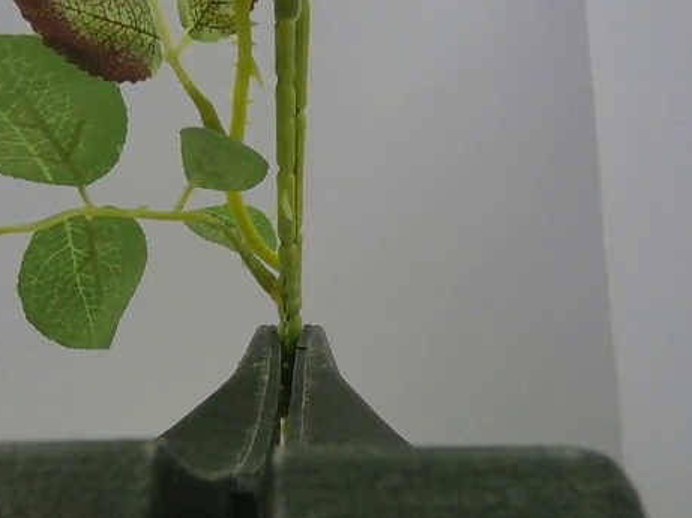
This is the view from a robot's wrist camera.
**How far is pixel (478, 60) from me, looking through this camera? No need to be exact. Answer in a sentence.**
From the viewpoint of this photo, pixel (478, 60) is 24 inches away.

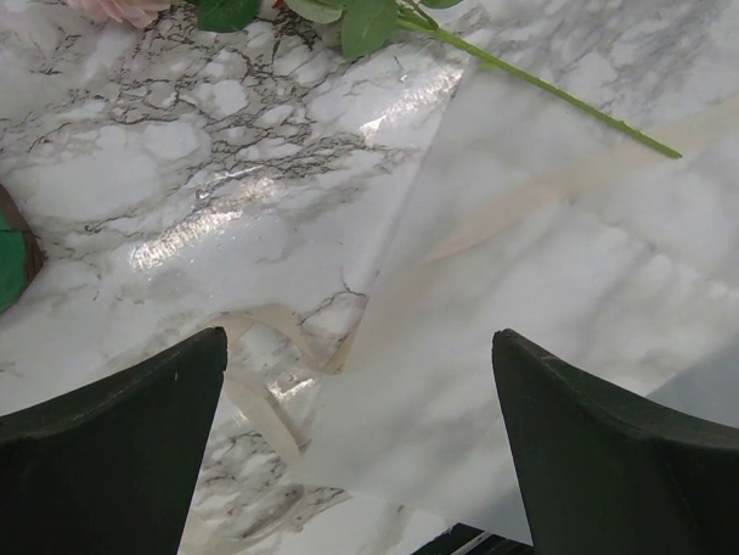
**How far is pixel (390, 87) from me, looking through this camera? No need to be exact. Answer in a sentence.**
From the viewpoint of this photo, pixel (390, 87) is 13 inches away.

